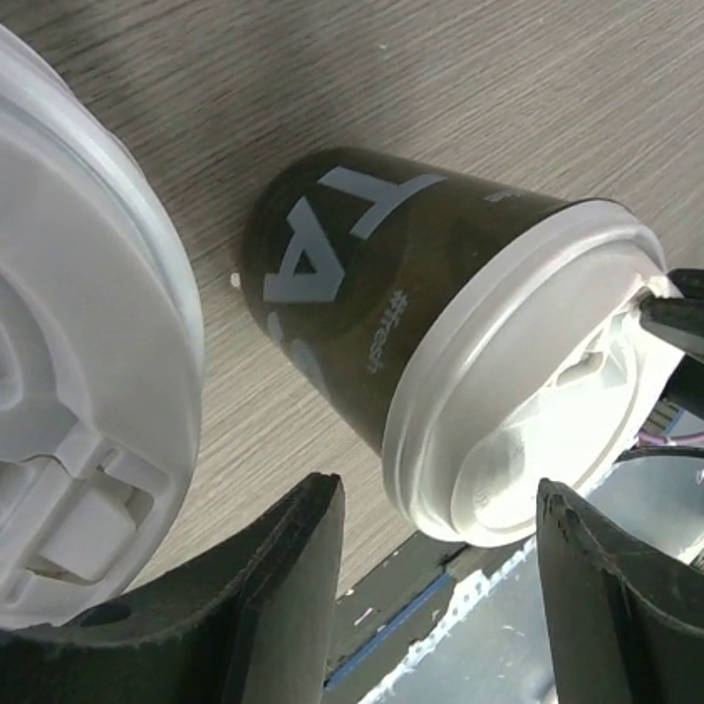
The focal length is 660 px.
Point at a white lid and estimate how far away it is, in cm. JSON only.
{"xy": [535, 379], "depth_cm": 12.1}
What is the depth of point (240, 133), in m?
0.177
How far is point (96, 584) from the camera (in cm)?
8.8
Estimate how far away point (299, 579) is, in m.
0.103
